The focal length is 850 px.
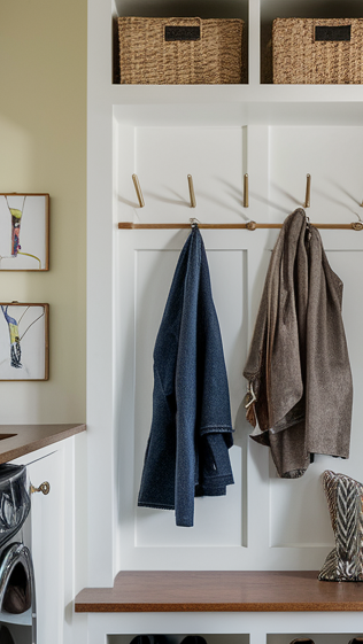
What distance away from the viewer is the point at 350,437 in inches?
104

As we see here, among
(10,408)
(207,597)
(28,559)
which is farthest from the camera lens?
(10,408)

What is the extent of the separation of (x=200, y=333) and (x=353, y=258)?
21.7 inches

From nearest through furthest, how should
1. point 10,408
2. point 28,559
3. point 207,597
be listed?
1. point 28,559
2. point 207,597
3. point 10,408

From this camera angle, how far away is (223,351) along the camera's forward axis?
2621mm

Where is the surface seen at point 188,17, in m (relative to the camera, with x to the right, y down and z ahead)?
(0.03, -0.93, 2.64)

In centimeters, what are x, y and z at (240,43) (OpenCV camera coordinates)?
(18, -83, 255)

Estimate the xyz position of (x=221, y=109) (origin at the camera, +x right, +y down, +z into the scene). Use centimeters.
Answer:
(12, -63, 256)

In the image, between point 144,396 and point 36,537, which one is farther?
point 144,396

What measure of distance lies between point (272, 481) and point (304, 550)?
24 centimetres

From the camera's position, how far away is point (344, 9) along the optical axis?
2.70 m

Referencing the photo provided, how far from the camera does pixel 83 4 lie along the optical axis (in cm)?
286

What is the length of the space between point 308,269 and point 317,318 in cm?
16

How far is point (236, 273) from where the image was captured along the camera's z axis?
2.70 metres

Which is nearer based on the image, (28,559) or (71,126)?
(28,559)

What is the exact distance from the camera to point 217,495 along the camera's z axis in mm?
2553

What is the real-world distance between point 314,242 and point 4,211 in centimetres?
102

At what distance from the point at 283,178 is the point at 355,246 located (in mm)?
315

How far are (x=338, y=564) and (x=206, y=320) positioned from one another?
32.6 inches

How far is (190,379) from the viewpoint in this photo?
2518 millimetres

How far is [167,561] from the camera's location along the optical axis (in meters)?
2.67

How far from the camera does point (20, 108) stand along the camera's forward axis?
2865 mm
